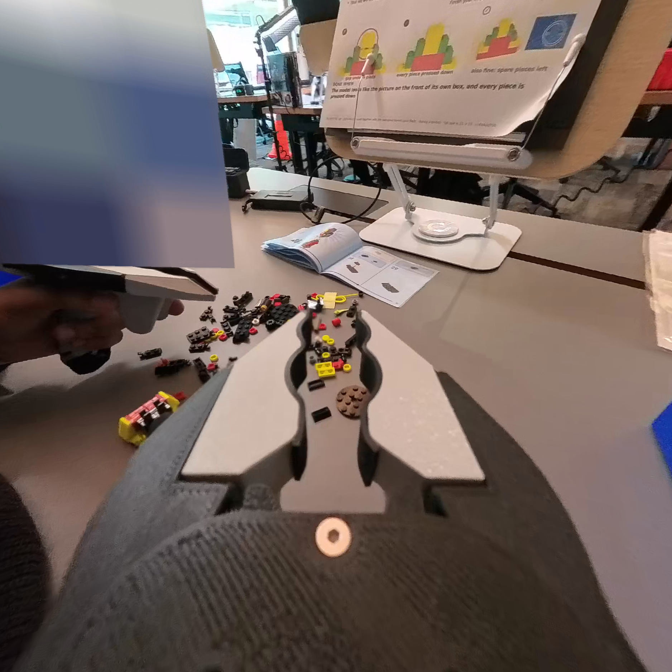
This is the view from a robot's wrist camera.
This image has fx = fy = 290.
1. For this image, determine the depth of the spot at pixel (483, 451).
6.9 cm
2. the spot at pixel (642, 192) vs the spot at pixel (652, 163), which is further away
the spot at pixel (652, 163)
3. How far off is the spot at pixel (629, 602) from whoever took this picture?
15.2 cm
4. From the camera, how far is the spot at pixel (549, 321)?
31.3 cm
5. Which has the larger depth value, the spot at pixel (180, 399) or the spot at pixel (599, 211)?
the spot at pixel (599, 211)
